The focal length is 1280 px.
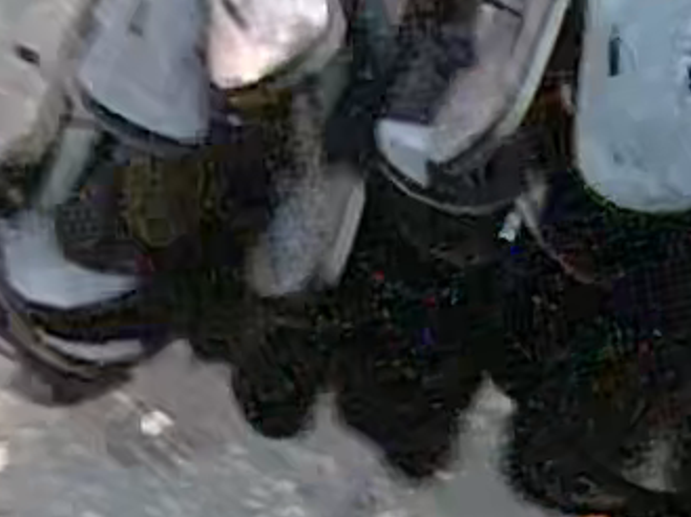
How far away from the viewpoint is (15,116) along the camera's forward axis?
73.0cm

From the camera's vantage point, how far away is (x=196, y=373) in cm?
73.4

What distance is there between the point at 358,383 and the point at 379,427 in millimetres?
27

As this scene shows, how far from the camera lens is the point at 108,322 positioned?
0.730m

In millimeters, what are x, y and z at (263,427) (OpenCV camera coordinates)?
(-43, 92, 707)

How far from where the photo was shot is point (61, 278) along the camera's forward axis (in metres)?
0.726

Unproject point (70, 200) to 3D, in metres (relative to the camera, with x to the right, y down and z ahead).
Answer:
(-0.148, -0.032, 0.719)

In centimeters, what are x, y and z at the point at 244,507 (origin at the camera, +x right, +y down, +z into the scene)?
(-5.1, 12.8, 67.5)

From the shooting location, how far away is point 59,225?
0.720 m

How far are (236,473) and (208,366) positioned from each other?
0.239ft

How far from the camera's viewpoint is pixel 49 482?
0.699 meters

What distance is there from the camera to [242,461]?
695 millimetres

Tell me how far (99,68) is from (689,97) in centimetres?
32.5

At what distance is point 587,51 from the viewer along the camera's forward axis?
22.91 inches

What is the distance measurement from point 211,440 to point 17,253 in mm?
148

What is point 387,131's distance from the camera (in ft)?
2.054

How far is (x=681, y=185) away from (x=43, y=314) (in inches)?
14.43
